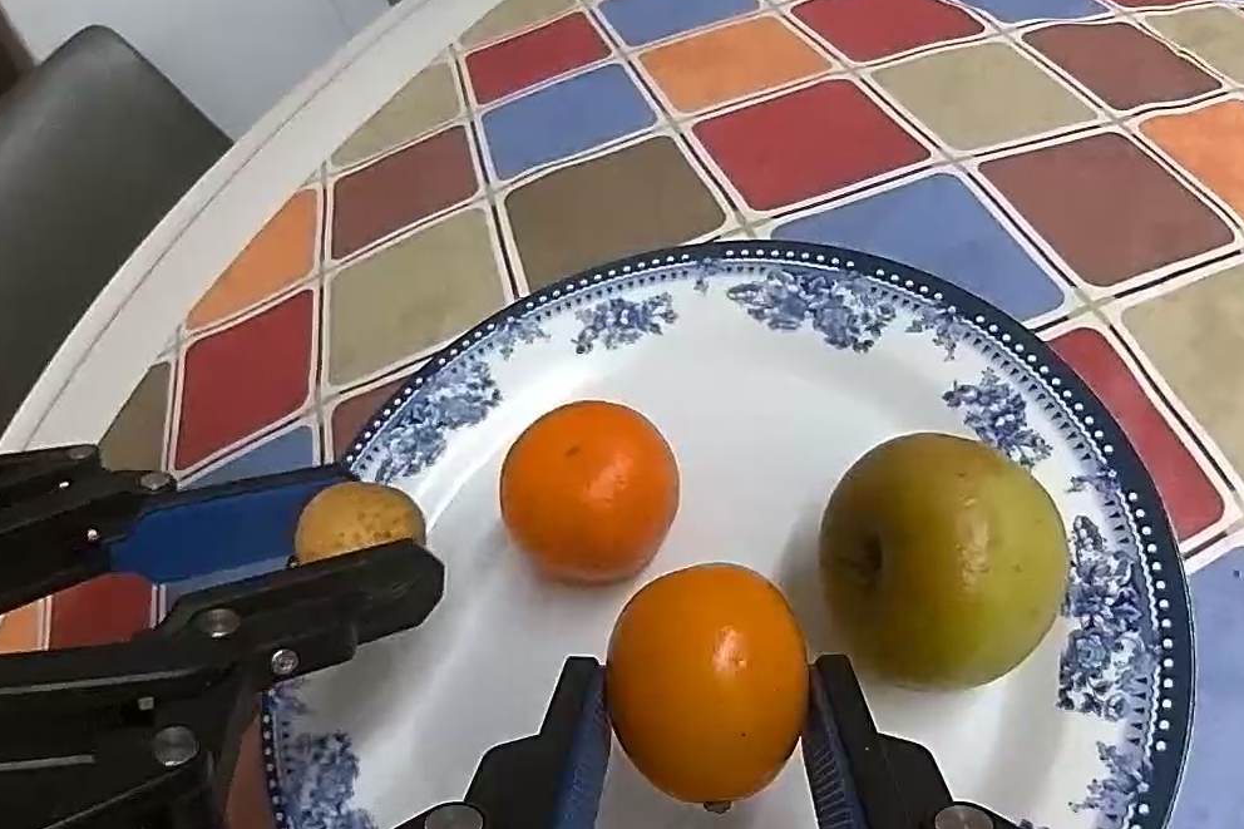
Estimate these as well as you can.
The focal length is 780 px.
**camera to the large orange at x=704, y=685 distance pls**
That's 102 millimeters.

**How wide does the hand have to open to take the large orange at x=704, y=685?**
28 millimeters

